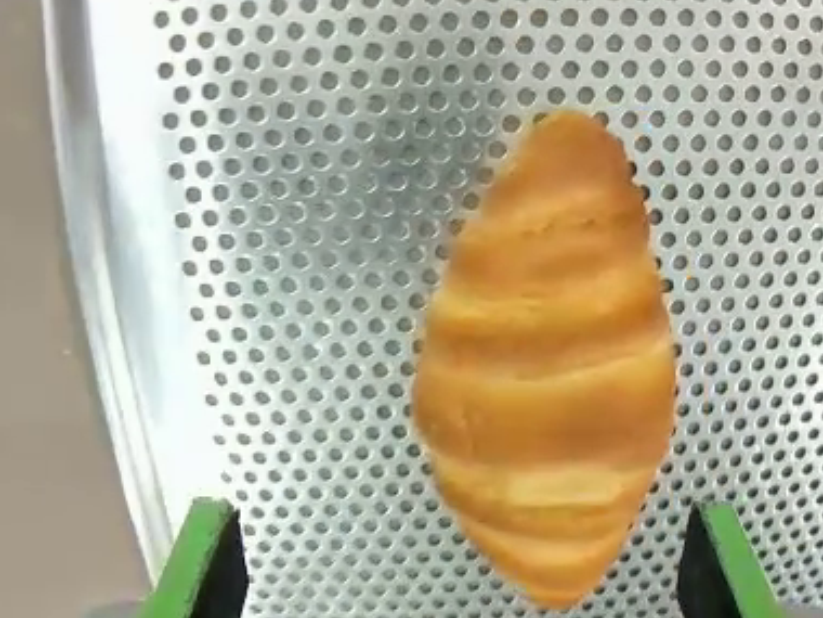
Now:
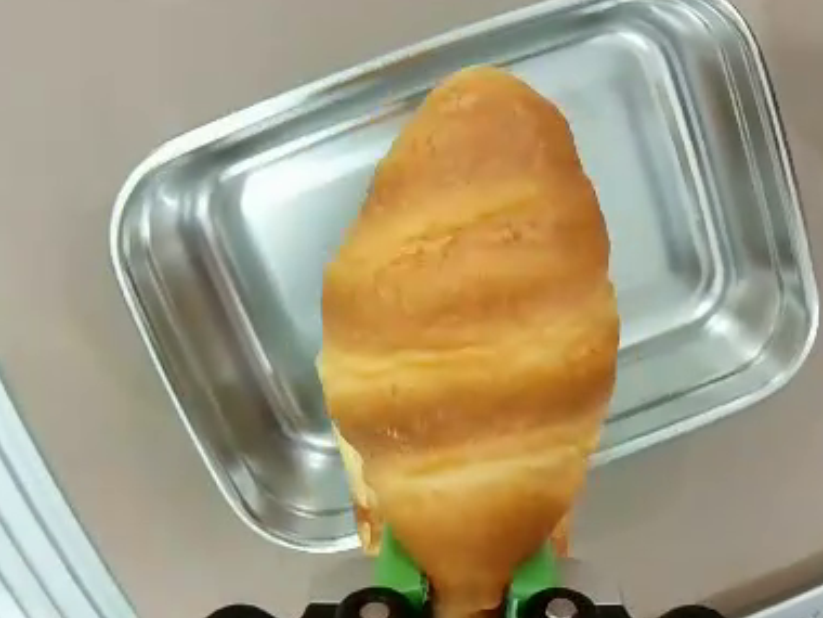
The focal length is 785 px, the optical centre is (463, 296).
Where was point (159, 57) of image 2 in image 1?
out of view
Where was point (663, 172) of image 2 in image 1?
out of view
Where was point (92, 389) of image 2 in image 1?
out of view
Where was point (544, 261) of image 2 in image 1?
moved
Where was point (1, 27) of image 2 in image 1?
out of view
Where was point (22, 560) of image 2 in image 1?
out of view
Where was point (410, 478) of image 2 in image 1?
moved
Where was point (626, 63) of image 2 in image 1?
out of view
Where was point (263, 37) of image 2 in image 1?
out of view
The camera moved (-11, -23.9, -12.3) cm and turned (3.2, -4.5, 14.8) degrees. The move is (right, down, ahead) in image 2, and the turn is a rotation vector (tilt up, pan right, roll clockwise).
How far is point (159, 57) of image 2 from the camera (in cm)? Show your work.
Match in image 1: out of view, so can't triangulate
Estimated depth ≈ 23.8 cm
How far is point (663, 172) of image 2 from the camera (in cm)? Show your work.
Match in image 1: out of view, so can't triangulate
Estimated depth ≈ 25.5 cm
